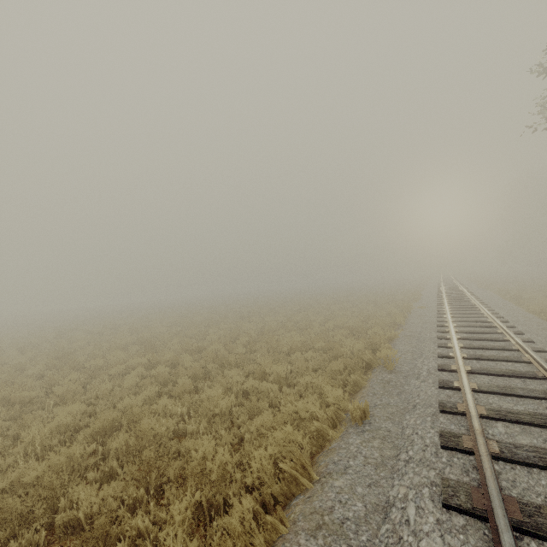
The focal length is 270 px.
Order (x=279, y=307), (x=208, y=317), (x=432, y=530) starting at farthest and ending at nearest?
(x=279, y=307), (x=208, y=317), (x=432, y=530)

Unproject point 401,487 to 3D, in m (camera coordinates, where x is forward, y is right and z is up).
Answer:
(3.33, 1.55, -2.61)

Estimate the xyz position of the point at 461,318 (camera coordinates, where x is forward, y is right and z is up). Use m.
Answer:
(12.62, 8.69, -2.07)

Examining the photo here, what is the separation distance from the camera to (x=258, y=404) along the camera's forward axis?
6363mm

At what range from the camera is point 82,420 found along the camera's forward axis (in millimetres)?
6254

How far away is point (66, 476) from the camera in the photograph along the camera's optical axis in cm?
423

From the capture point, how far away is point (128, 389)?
8492mm

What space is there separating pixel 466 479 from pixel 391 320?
12952 mm

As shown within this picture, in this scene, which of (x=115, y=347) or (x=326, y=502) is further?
(x=115, y=347)

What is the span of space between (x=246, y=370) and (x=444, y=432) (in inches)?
235

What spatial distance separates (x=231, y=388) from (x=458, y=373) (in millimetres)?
5655

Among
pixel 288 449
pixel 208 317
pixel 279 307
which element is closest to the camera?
pixel 288 449

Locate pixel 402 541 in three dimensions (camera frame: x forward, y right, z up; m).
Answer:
(2.65, 1.25, -2.60)

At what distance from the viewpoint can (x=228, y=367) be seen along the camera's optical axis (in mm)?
9422

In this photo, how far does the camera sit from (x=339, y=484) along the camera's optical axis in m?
3.57

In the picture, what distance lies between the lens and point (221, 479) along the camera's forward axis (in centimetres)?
421

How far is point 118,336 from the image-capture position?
55.8 feet

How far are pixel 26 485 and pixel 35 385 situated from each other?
6304mm

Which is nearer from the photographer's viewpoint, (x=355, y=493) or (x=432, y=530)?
(x=432, y=530)

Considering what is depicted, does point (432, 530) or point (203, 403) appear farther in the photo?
point (203, 403)

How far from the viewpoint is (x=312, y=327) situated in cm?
1448

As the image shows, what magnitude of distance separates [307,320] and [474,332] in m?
8.99
